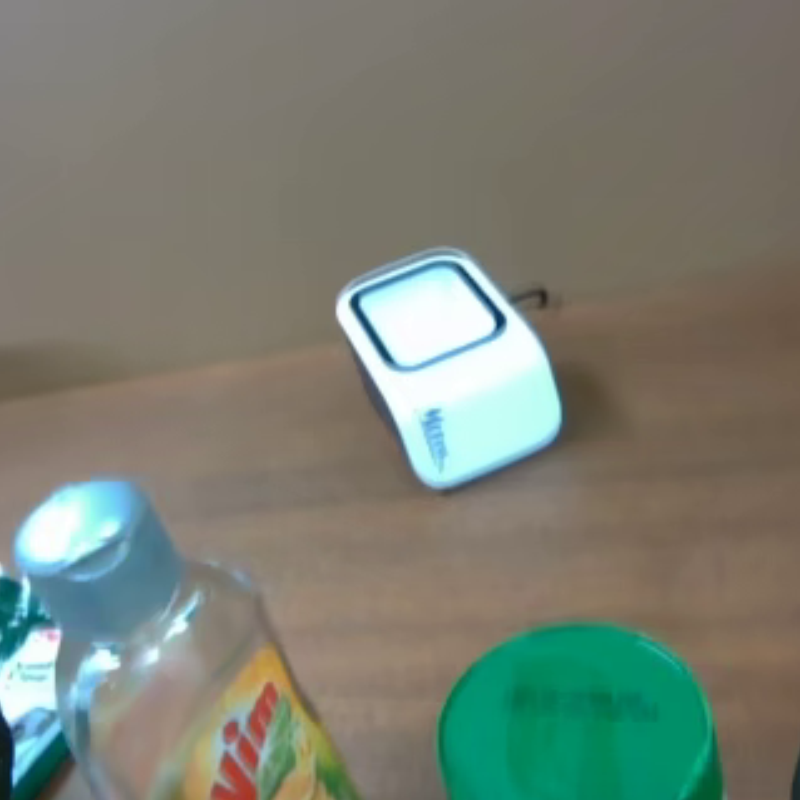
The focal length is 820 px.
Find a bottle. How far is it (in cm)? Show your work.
Position in the image: (201, 751)
Opposite edges: (80, 768), (286, 664)
Size in the image = sqrt((286 - 80)^2 + (768 - 664)^2) = 231 px
Actual size ≈ 5.4 cm
Depth = focal length * actual size / size in the image = 820 * 5.4 / 231 = 19.2 cm
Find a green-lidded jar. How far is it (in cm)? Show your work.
Position in the image: (580, 773)
Opposite edges: (440, 763), (718, 763)
Size in the image = 718 - 440 = 278 px
Actual size ≈ 6.3 cm
Depth = focal length * actual size / size in the image = 820 * 6.3 / 278 = 18.6 cm
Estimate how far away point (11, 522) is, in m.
0.565
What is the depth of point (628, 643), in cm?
21.0
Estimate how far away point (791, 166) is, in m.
0.529
